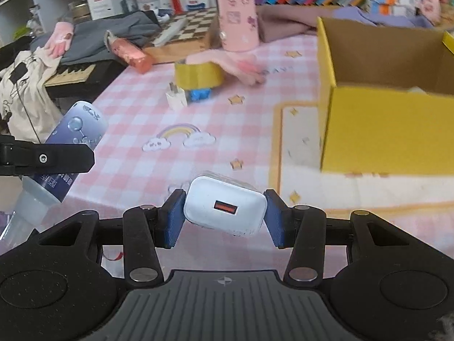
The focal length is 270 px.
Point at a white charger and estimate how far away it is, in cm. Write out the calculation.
Position in the image: (225, 210)
Edge pixels: (187, 193), (263, 217)
Apparent size = √((263 - 187)² + (217 - 193)²) = 80 px
Real size ≈ 3.9 cm
Depth = focal length · real size / apparent size = 270 · 3.9 / 80 = 13.2 cm
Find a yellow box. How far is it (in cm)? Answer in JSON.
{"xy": [403, 128], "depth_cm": 23.2}
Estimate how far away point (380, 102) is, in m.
0.222
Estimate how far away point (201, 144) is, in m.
0.369
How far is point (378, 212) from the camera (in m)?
0.248
